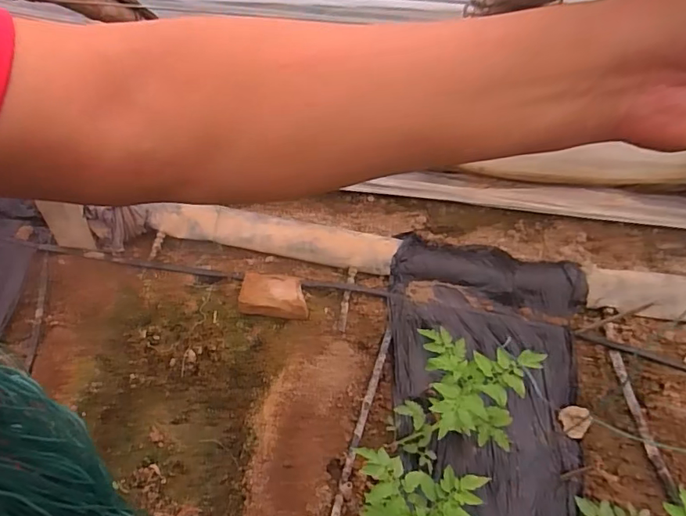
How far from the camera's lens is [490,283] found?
142.9 centimetres

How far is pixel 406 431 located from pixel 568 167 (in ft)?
2.911

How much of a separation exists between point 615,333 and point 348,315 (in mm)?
684

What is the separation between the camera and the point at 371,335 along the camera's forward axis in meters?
1.339

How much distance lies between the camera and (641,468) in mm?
1218

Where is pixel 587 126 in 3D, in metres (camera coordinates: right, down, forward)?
(0.111, -0.060, 0.255)

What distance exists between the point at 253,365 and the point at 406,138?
1.154 metres

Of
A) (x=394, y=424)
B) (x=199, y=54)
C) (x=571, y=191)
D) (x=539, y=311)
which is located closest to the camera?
(x=199, y=54)

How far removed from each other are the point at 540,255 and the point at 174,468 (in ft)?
3.872

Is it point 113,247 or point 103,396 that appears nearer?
point 103,396

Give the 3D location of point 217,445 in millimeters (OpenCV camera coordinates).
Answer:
(-343, 511, 1283)

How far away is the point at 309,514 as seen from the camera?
1049mm

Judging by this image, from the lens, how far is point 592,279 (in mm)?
1441

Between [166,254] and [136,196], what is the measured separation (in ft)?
4.200

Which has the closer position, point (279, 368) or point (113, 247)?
point (279, 368)

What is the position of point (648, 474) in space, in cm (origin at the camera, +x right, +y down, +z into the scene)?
(68.7, 49.6, 120.9)

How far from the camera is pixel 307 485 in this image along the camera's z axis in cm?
108.8

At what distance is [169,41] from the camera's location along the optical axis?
9.41 inches

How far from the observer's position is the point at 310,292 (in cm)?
141.2

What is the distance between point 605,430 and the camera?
4.195 ft

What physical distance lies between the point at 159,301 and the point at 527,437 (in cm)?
103.8

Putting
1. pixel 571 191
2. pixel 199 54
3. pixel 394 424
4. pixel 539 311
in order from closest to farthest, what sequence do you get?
pixel 199 54, pixel 394 424, pixel 539 311, pixel 571 191

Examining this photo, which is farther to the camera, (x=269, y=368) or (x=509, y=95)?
(x=269, y=368)
